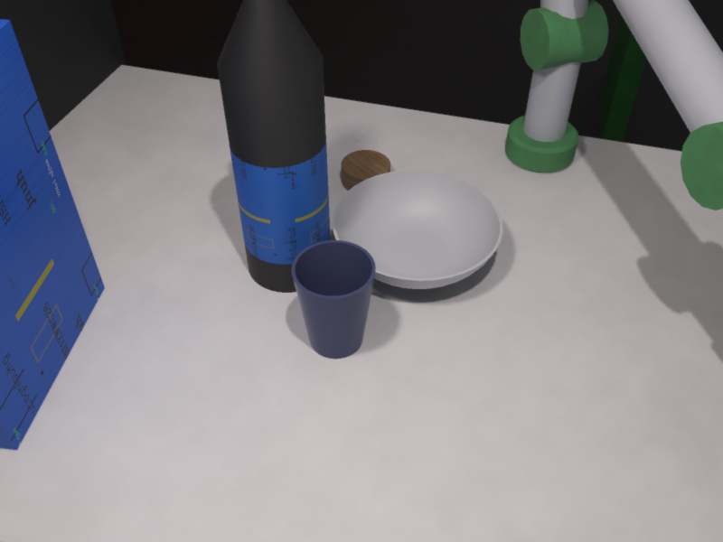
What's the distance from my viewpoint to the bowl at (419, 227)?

That's 80.0 cm.

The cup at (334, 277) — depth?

Its depth is about 67.4 cm.

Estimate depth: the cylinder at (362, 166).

Depth: 84.7 cm.

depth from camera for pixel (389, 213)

Depth: 80.3 cm.

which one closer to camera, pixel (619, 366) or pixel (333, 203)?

Pixel (619, 366), I think.

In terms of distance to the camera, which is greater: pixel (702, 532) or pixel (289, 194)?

Pixel (289, 194) is farther.

